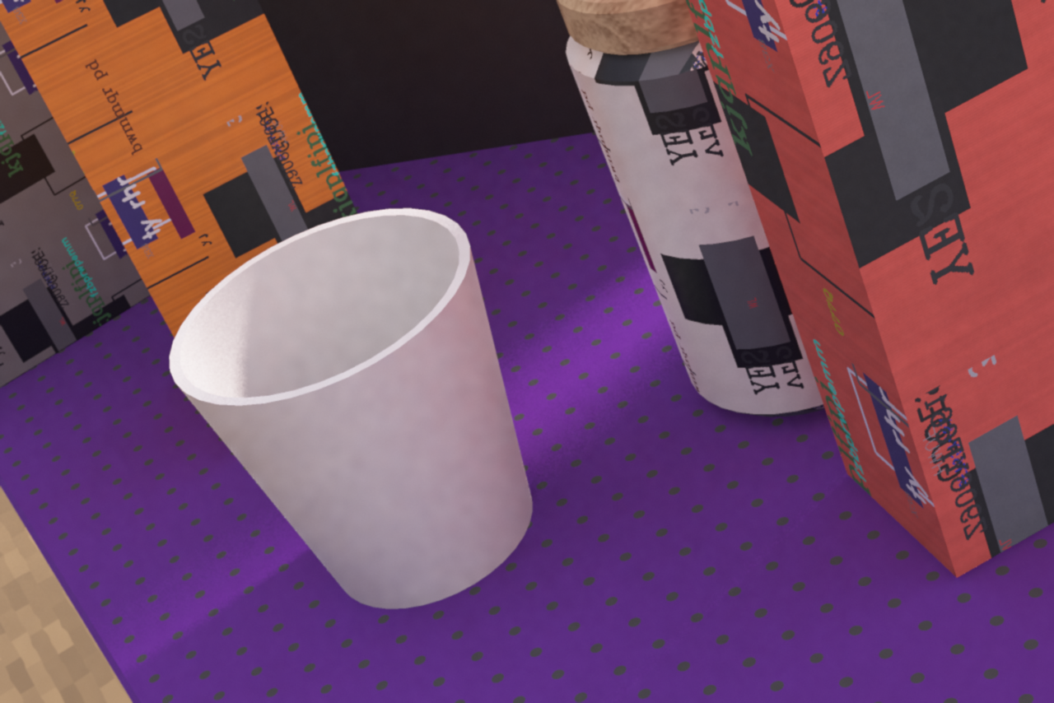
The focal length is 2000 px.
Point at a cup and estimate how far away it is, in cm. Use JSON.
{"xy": [380, 430], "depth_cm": 51.0}
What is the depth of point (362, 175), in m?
0.787
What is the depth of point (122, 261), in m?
0.756
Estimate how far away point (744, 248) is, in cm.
52.5
